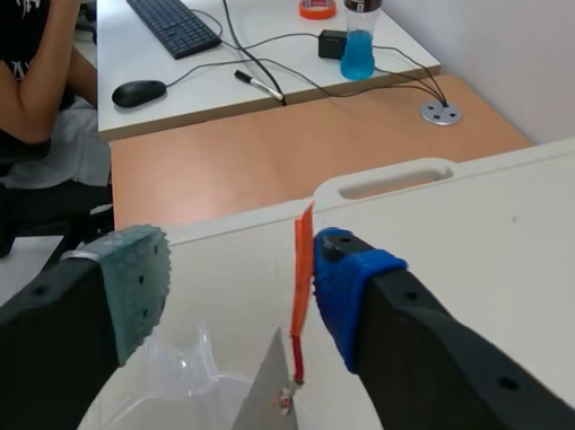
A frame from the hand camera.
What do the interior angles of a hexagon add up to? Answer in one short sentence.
The interior angles of a hexagon add up to 720 degrees.
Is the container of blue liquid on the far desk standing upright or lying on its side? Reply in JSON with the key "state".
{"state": "upright"}
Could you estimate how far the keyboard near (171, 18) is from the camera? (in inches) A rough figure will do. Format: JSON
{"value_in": 43}
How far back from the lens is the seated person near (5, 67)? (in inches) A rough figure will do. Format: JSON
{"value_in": 31}
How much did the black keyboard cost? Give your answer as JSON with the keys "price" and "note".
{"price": null, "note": "I can't tell what the keyboard cost from a photo."}
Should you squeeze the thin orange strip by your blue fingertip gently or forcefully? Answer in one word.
Gently
